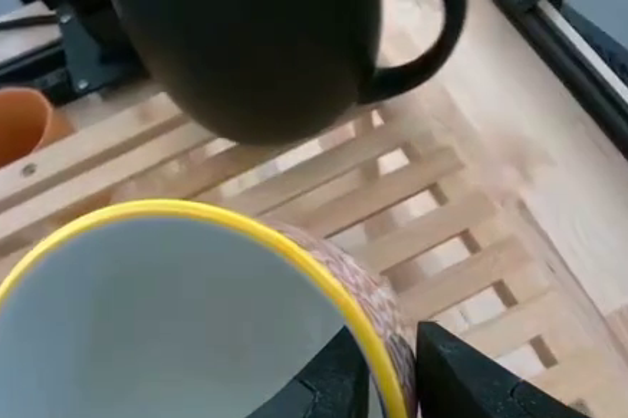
To be aimed dead at the yellow lip located at x=157, y=207, I should move in my camera view up.
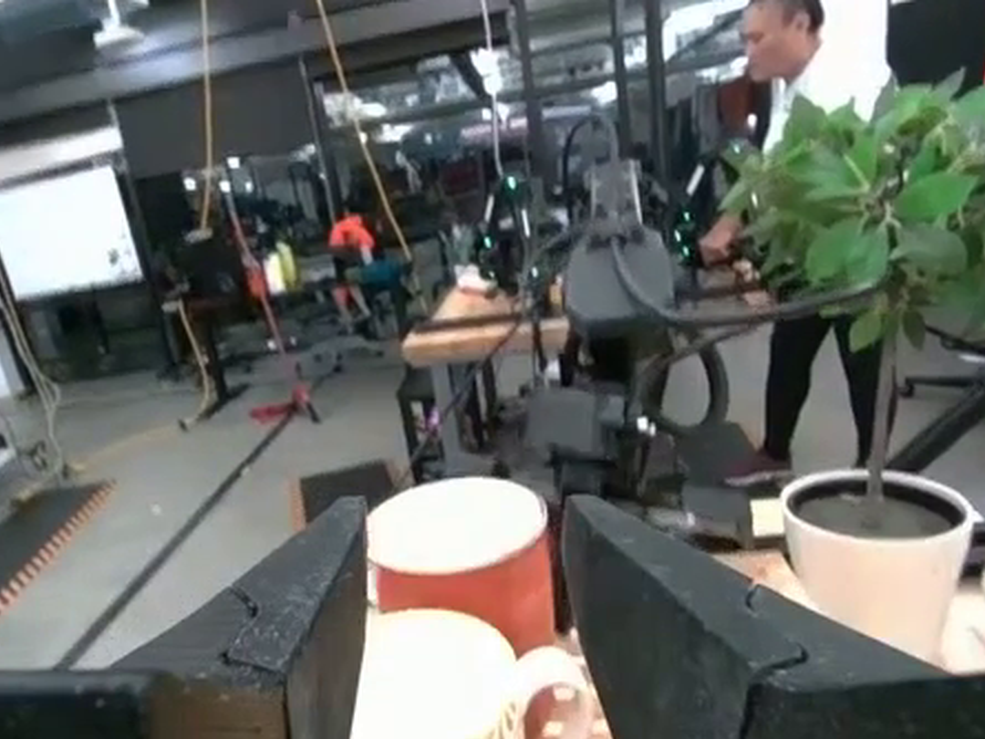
To be aimed dead at the orange-lined mug located at x=450, y=687, I should move in my camera view down.
